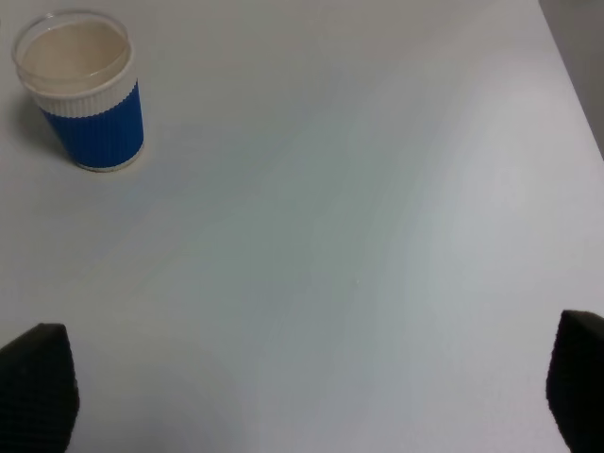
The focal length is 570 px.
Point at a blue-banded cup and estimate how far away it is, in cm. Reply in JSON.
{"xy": [86, 90], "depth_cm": 36.3}
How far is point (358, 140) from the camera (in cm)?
46.7
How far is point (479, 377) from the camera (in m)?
0.350
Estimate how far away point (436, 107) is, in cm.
49.4
